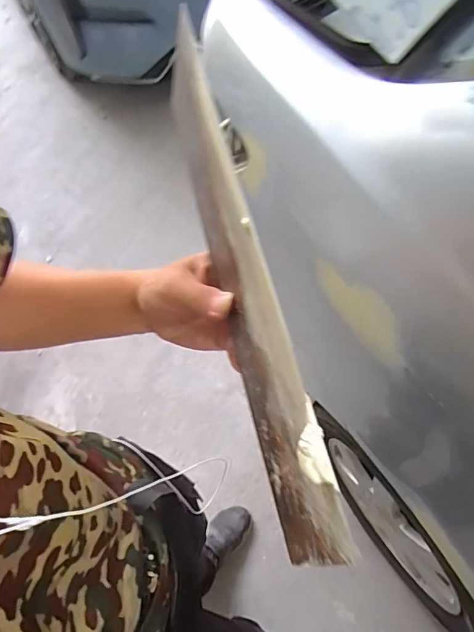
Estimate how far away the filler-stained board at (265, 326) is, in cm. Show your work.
Edges: (178, 18), (331, 566)
True size: about 35.5 cm
Size in the image = sqrt((331 - 178)^2 + (566 - 18)^2) = 569 px
Focal length: about 440 px
Depth = focal length * true size / size in the image = 440 * 35.5 / 569 = 27.5 cm
